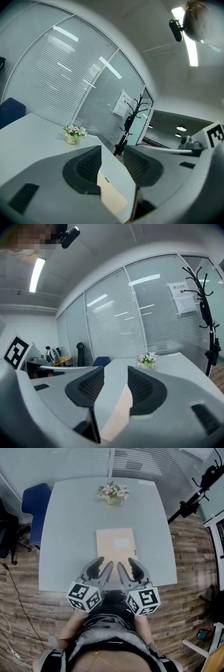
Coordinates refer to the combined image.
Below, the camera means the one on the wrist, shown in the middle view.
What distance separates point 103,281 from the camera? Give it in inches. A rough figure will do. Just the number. 43
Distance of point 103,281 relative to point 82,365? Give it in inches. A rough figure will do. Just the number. 68
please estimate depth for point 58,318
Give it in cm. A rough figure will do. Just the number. 232
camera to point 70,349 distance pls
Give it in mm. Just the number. 1847
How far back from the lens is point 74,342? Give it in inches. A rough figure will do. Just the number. 66
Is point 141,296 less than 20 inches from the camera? No.
